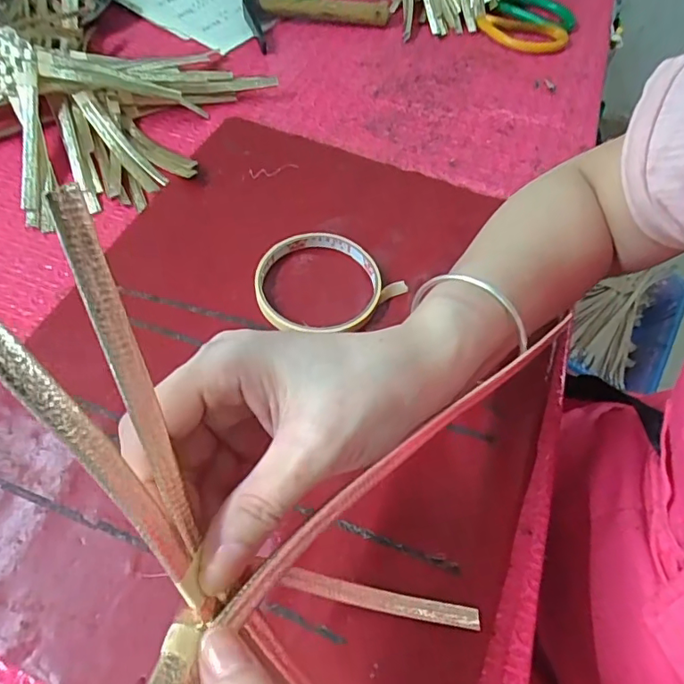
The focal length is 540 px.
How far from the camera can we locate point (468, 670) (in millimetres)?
246

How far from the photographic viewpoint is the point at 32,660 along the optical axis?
0.804 ft

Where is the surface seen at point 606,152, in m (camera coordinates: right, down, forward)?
(0.152, -0.108, 0.311)

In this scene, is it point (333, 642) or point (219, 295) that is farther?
point (219, 295)

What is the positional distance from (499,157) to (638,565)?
340 millimetres

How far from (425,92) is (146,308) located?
13.62 inches

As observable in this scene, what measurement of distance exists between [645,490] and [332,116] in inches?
15.68

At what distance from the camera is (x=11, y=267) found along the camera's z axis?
0.394 metres

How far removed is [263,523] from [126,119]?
0.442 meters

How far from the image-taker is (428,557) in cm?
27.5

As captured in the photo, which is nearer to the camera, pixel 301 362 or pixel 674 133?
pixel 301 362

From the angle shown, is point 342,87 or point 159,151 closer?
point 159,151

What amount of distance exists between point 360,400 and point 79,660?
19.0 centimetres

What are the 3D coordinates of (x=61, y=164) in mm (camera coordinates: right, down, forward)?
(-230, -145, 446)

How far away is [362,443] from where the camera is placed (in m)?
0.172

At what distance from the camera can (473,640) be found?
0.254 meters

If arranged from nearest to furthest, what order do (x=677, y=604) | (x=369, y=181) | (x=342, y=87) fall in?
(x=677, y=604)
(x=369, y=181)
(x=342, y=87)

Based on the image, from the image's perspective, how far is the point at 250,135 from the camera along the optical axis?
0.457 m

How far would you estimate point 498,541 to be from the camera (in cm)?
28.5

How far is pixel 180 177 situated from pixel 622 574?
41.0 centimetres

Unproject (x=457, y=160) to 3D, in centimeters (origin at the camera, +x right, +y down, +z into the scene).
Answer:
(10.2, -16.0, 47.7)

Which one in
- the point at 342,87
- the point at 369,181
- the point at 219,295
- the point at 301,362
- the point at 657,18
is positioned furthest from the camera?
the point at 657,18

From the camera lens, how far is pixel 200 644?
0.152 meters
